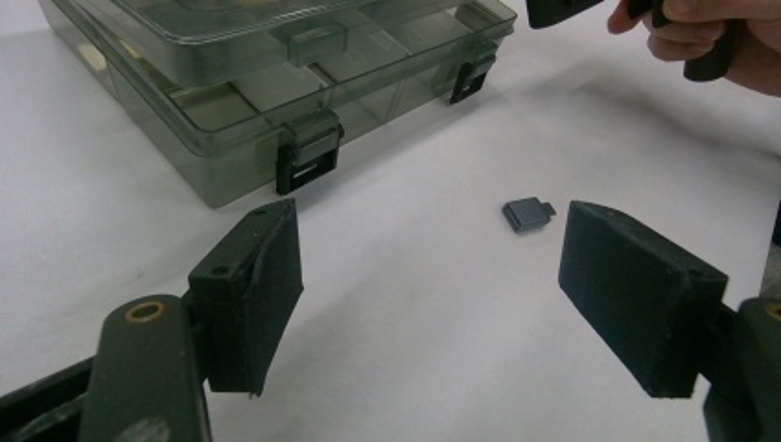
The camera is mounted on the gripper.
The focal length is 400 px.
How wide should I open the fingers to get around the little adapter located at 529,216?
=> 1.4 cm
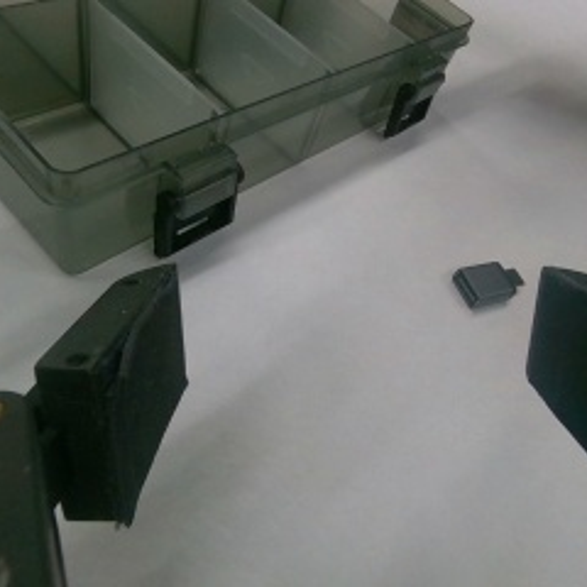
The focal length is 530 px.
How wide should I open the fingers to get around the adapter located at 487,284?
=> 1.5 cm
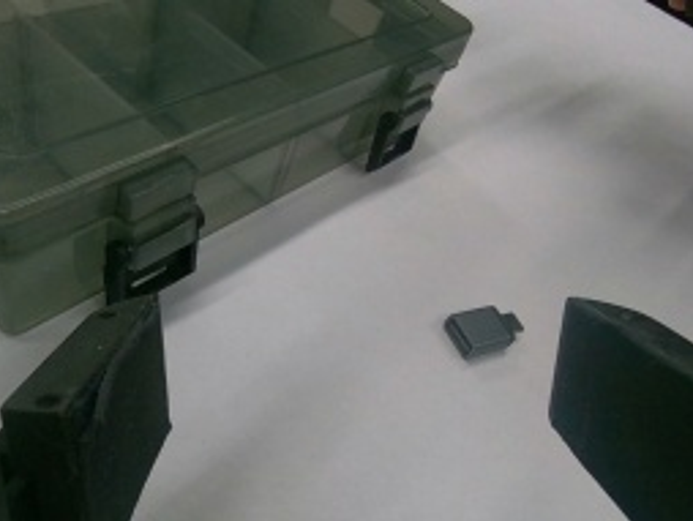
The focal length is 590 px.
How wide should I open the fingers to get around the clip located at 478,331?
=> 1.6 cm
